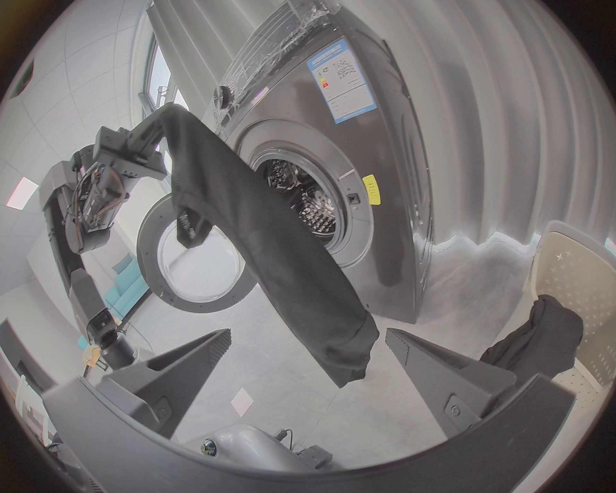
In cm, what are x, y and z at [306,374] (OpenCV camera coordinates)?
(-0.5, 45.3, 50.1)

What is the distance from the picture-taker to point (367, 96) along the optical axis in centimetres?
16.6

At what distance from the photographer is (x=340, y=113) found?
20.3 centimetres

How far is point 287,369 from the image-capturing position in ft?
1.785

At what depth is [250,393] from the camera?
0.505 meters

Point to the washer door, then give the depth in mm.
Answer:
(192, 256), 475 mm

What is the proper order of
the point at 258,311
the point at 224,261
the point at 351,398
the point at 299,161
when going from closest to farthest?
the point at 299,161
the point at 351,398
the point at 224,261
the point at 258,311

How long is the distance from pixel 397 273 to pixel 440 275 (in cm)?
37.2

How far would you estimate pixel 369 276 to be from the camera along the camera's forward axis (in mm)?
428

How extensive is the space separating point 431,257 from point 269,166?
0.735 m

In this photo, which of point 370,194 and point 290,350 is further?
point 290,350

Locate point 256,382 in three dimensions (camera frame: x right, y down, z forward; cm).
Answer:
(-21.1, 54.9, 54.0)

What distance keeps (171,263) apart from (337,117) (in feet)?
1.928

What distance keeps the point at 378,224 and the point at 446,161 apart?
1.530 feet

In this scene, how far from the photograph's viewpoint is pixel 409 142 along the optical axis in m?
0.261

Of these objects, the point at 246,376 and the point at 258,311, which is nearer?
the point at 246,376

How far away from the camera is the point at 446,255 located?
59.6cm

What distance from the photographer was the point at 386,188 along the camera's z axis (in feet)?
0.810
